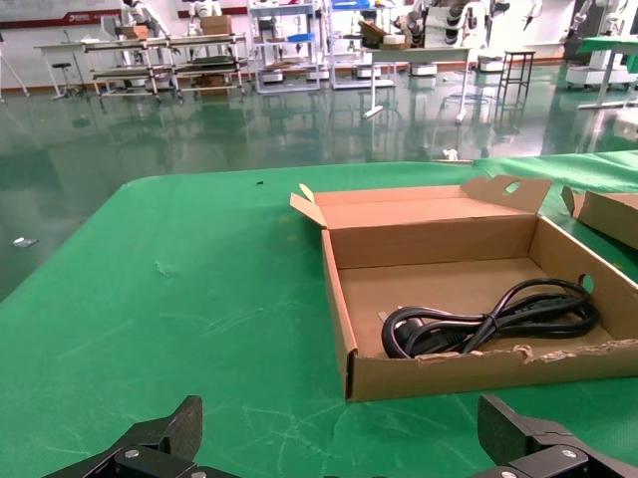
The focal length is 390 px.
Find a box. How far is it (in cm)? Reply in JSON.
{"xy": [444, 248], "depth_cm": 44.0}
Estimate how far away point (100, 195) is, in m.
2.438
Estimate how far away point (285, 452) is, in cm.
25.0
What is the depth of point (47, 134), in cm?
371.2
